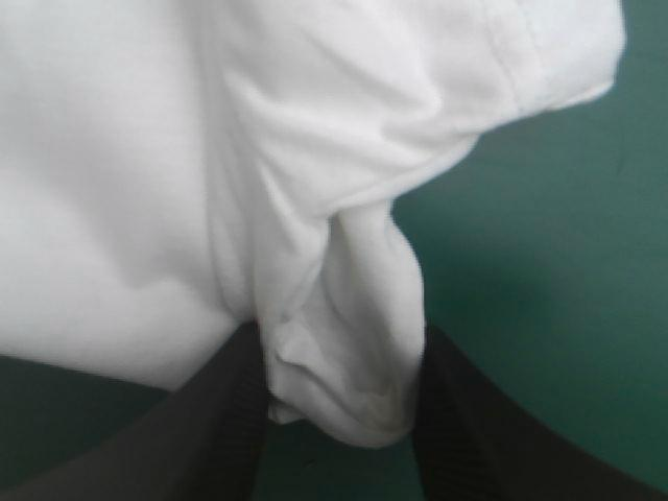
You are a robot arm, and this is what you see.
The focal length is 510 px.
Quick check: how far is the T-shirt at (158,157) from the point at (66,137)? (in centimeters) about 1.8 centimeters
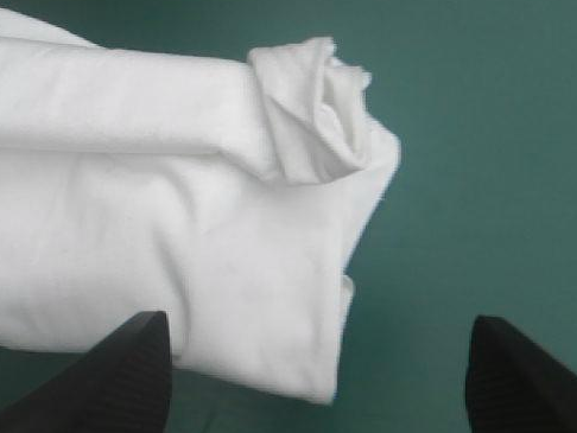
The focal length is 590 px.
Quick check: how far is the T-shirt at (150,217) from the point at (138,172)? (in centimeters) about 1.8 centimeters
